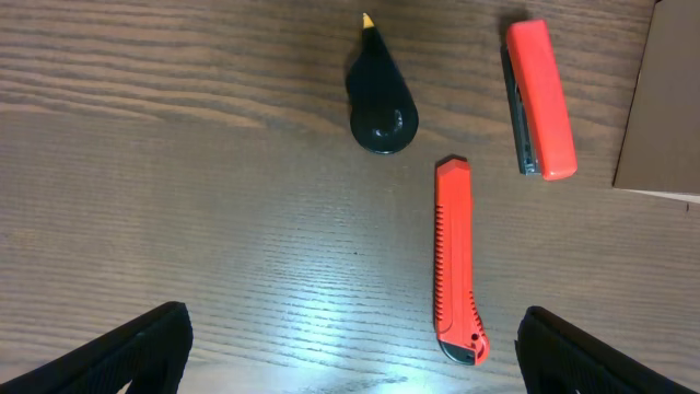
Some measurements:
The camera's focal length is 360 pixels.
Query: Estimate, in the real 3D scene, the distance from the spot at pixel x=608, y=37 to the spot at pixel x=465, y=266.
Result: about 19.4 cm
Query: What's the camera depth reading for the spot at pixel x=567, y=315?
Result: about 26.8 cm
Query: If I'm looking through this camera, how far away is the spot at pixel x=465, y=266?
Result: about 25.4 cm
Query: Need the farther of the spot at pixel x=651, y=188 and the spot at pixel x=568, y=220 from the camera.
Result: the spot at pixel x=568, y=220
Query: How far from the camera would you say the spot at pixel x=392, y=87 is?
Result: about 24.0 cm
